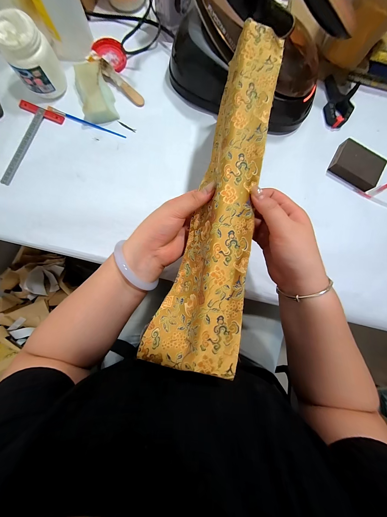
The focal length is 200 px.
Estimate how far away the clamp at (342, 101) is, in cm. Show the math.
Opposite edges: (331, 74), (331, 129)
Actual span across the line of sight ≈ 12.1 cm
Apparent span = 129 − 74 = 55 px
Depth = focal length × actual span ÷ apparent span = 200 × 12.1 ÷ 55 = 44.0 cm
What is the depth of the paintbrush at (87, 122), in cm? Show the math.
Opposite edges: (47, 108), (125, 138)
Actual span across the line of sight ≈ 17.0 cm
Apparent span = √((125 − 47)² + (138 − 108)²) = 84 px
Depth = focal length × actual span ÷ apparent span = 200 × 17.0 ÷ 84 = 40.5 cm
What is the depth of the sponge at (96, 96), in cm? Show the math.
Opposite edges: (85, 61), (104, 124)
Actual span across the line of sight ≈ 13.0 cm
Apparent span = √((104 − 85)² + (124 − 61)²) = 66 px
Depth = focal length × actual span ÷ apparent span = 200 × 13.0 ÷ 66 = 39.4 cm
